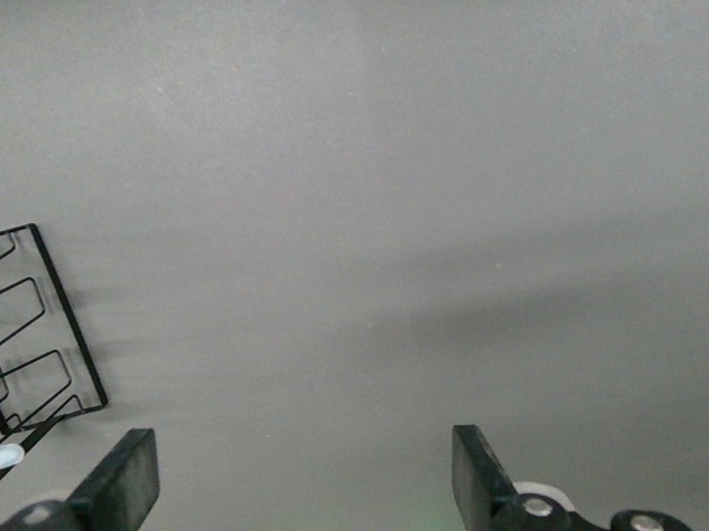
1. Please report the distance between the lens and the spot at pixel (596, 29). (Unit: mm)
512 mm
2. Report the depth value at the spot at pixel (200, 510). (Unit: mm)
615 mm
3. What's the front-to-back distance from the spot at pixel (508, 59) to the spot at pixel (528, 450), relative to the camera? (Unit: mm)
97 mm
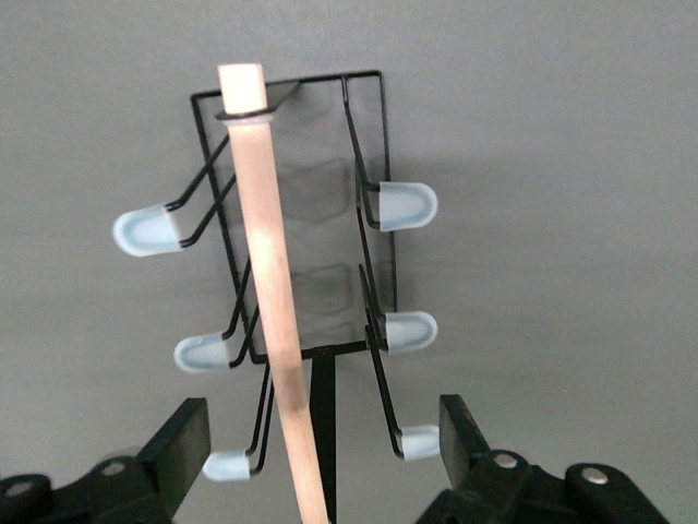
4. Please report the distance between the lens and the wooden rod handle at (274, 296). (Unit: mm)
148 mm
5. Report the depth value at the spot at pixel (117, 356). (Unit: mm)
359 mm
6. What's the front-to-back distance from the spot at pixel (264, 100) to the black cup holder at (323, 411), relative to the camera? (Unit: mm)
179 mm
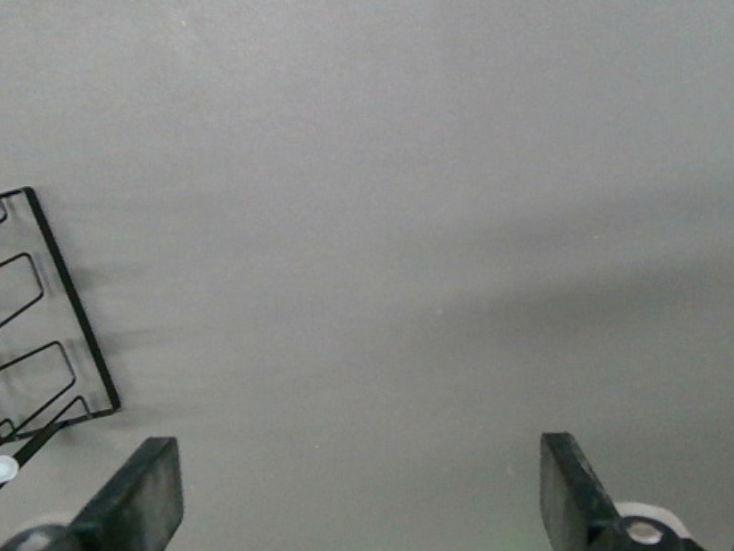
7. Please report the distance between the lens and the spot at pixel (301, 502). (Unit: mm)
632 mm
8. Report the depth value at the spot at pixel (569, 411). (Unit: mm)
592 mm
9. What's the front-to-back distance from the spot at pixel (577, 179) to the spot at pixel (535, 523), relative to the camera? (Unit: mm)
95 mm
